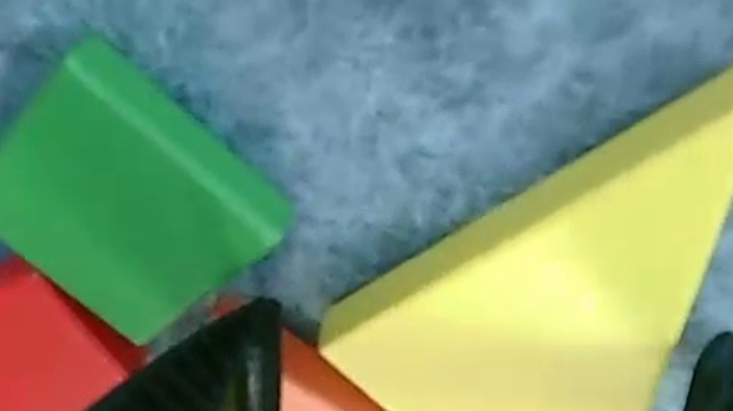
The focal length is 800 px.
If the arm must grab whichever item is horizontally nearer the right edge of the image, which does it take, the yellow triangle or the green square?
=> the yellow triangle
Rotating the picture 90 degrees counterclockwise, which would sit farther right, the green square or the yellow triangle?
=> the yellow triangle
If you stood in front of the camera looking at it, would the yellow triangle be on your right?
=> no
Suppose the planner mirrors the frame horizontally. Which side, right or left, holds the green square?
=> right
